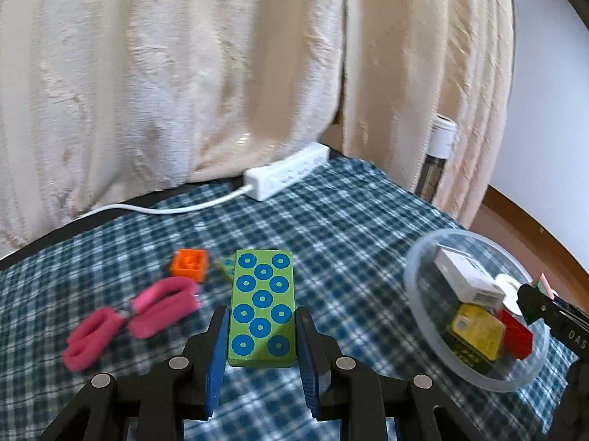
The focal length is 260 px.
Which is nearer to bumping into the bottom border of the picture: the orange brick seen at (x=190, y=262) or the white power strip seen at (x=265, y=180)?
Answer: the orange brick
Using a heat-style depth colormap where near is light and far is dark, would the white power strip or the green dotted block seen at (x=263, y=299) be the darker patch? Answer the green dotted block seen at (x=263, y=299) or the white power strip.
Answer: the white power strip
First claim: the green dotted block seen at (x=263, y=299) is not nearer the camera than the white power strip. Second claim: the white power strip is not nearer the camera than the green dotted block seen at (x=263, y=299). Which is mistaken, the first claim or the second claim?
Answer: the first claim
